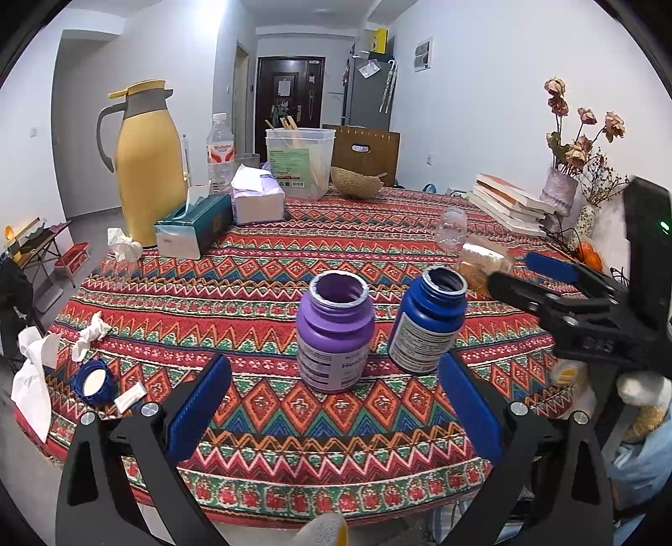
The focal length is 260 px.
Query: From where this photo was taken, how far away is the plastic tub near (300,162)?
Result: 54.9 centimeters
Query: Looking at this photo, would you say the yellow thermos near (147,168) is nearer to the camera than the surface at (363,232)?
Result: Yes
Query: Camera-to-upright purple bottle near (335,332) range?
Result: 17.2 centimeters
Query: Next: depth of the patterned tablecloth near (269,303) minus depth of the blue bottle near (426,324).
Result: 10.6 centimeters
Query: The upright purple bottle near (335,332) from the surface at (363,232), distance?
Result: 34.4 centimeters
